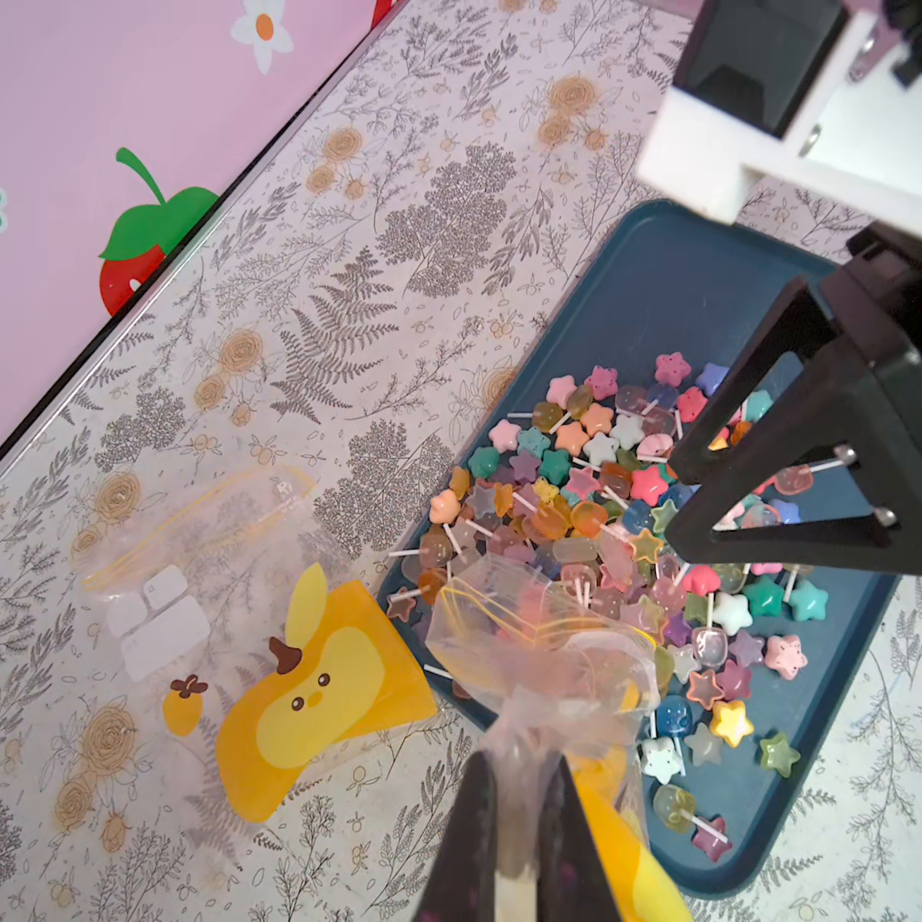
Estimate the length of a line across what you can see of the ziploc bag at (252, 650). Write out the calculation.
True size ≈ 22.8 cm
Edges: (169, 506), (323, 774)
Size in pixels = sqrt((323 - 169)^2 + (774 - 506)^2) = 309 px
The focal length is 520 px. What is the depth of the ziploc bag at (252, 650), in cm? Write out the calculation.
Depth = focal length * true size / size in pixels = 520 * 22.8 / 309 = 38.4 cm
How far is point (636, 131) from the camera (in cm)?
44.0
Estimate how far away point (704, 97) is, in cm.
10.6
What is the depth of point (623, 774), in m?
0.117
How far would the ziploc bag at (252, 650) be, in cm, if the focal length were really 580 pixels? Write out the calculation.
Depth = focal length * true size / size in pixels = 580 * 22.8 / 309 = 42.8 cm
